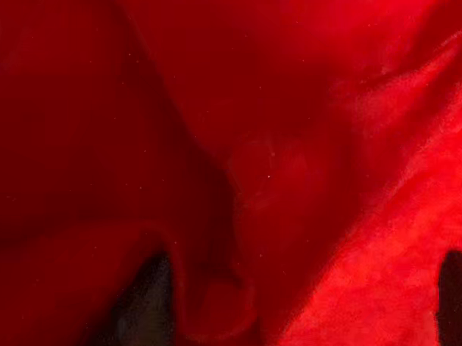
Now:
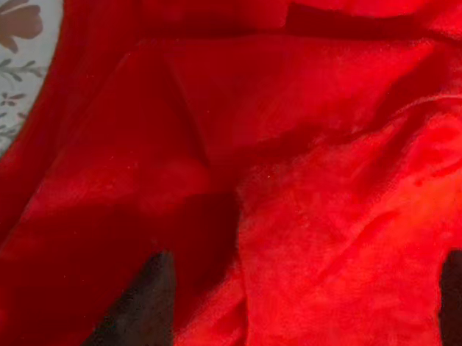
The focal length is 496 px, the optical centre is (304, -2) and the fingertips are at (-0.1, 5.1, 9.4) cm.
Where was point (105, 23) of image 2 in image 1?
out of view
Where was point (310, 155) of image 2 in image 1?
[326, 105]
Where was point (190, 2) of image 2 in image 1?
out of view
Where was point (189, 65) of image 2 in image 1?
out of view
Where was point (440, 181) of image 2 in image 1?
out of view
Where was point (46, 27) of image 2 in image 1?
out of view
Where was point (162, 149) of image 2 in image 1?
[119, 102]
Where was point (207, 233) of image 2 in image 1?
[190, 208]
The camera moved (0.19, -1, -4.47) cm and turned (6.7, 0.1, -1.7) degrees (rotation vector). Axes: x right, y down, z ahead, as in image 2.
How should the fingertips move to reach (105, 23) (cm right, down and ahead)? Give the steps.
Match in image 1: out of view, so can't triangulate
Depth by eye ≈ 15.1 cm
Right of the camera = (x − centre x) × depth ÷ focal length = (105 − 304) × 15.1 ÷ 496 = -6.1 cm
Down from the camera = (y − centre y) × depth ÷ focal length = (23 − (-2)) × 15.1 ÷ 496 = 0.8 cm
From the fingertips = (right, down, depth) − fingertips = (-6.1, 0.8, 15.1) − (-0.1, 5.1, 9.4) = (-6.0, -4.3, 5.7) cm
If I closed now, would that point be between the fingertips? no
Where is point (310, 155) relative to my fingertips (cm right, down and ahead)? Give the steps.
Match in image 1: (326, 105)
Lens distortion: small, but non-square pixels can throw off triangulation
Depth by eye ≈ 14.8 cm
Right of the camera ≈ 0.2 cm
Down from the camera ≈ 4.4 cm
From the fingertips = (right, down, depth) − fingertips = (0.2, 4.4, 14.8) − (-0.1, 5.1, 9.4) = (0.3, -0.7, 5.4) cm
If I closed now, would that point be between the fingertips? no
